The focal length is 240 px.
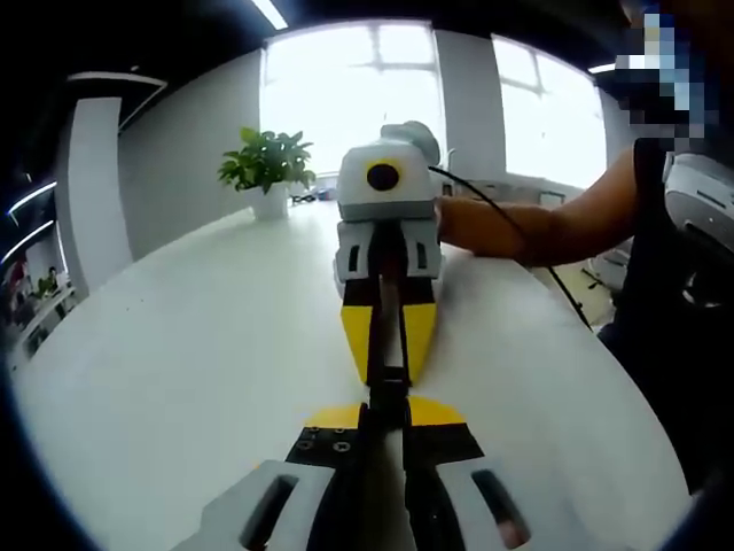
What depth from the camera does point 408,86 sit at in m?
1.70

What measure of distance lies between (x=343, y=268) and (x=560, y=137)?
3.00 m

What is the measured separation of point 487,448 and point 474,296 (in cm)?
16.1

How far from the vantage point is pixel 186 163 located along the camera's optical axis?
1712 mm

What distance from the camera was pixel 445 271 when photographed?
11.46 inches

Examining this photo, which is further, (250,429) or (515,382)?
(515,382)

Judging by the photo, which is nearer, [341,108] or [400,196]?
[400,196]

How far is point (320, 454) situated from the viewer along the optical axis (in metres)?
0.06

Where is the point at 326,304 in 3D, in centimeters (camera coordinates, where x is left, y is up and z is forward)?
(5.1, -1.6, 23.8)

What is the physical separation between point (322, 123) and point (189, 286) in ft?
7.25

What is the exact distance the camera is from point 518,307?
21.0 centimetres

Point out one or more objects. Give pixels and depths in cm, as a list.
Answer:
- green plant (266, 161): 66.5 cm
- white worktop (207, 344): 18.2 cm
- black plastic buckle (390, 388): 12.7 cm

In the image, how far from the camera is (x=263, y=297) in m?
0.26

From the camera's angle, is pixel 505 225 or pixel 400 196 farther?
pixel 505 225

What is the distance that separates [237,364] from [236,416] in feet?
0.17

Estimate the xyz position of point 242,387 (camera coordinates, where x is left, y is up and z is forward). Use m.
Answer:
(0.095, -0.069, 0.142)

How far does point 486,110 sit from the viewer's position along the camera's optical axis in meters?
1.69

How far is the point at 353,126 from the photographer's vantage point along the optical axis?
189.7 centimetres
